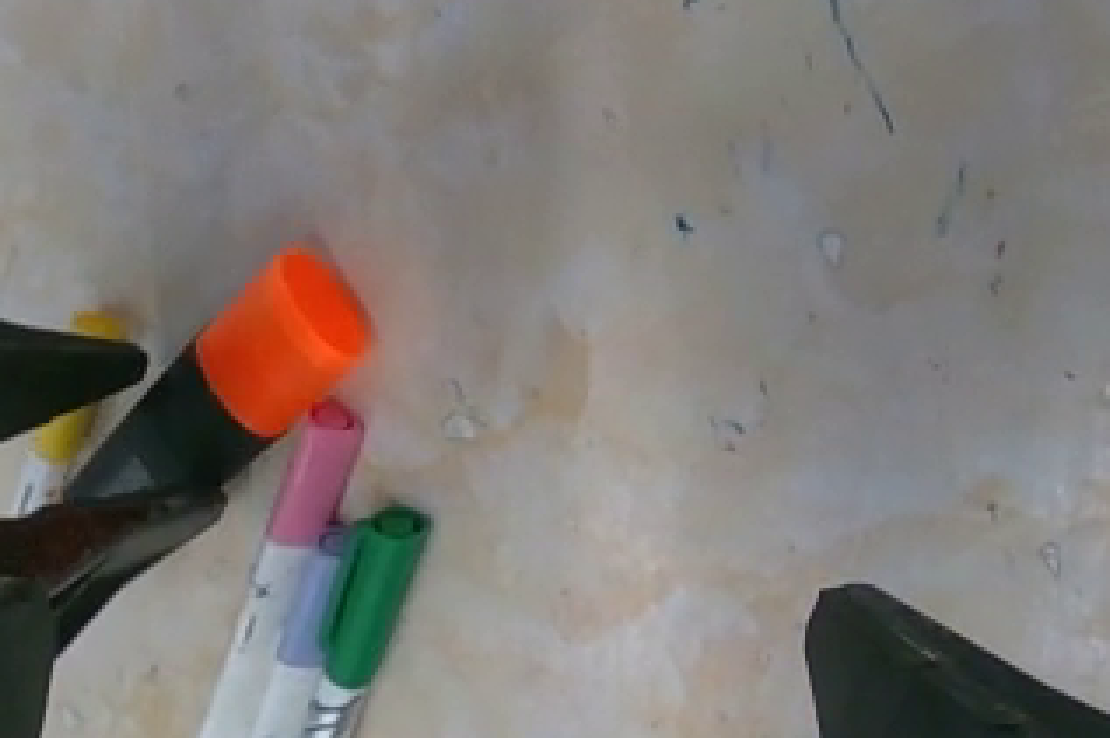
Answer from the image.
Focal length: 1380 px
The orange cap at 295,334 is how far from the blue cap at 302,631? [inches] 2.6 inches
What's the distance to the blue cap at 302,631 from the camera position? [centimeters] 28.9 centimeters
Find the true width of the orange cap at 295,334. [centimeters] 3.5 centimeters
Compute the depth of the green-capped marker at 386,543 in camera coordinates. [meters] 0.270 meters
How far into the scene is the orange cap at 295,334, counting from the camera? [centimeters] 26.5 centimeters
